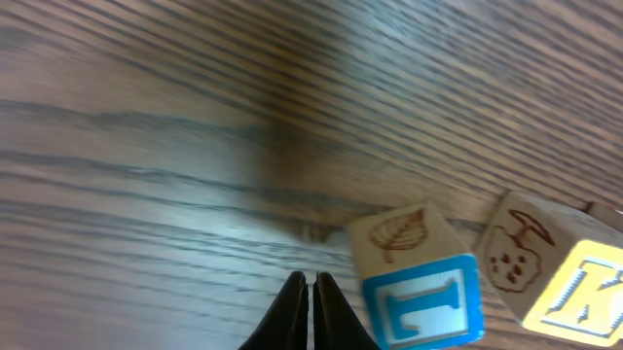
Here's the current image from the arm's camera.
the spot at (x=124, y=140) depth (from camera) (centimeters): 9.6
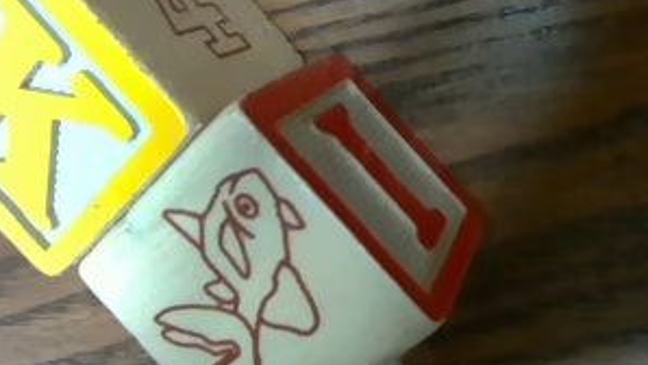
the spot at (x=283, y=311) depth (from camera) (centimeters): 6.6
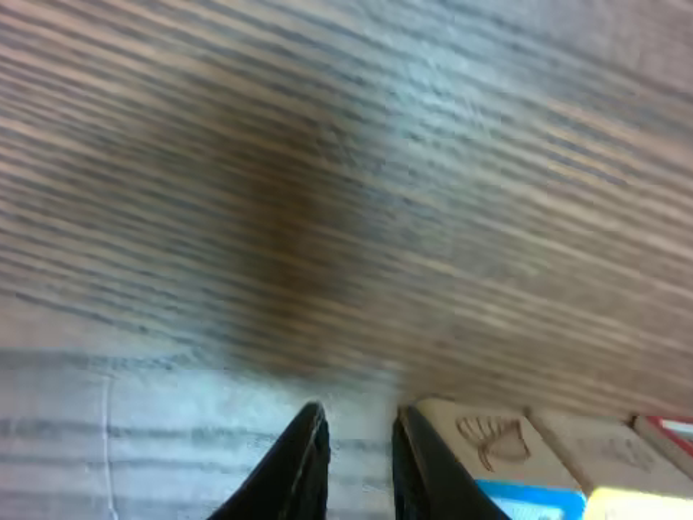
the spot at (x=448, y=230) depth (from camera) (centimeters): 10.8
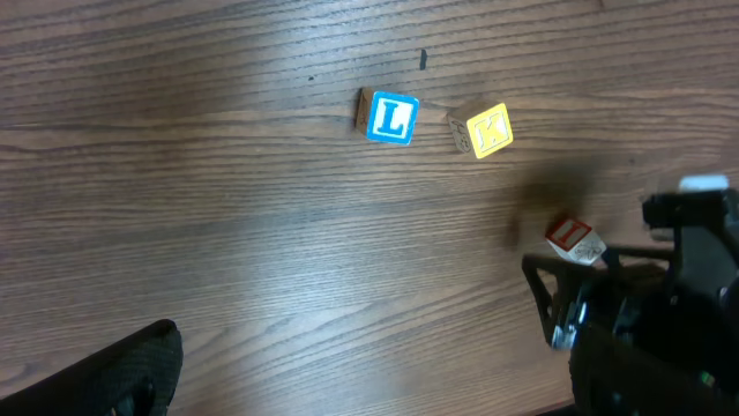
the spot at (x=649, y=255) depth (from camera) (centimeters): 30.3
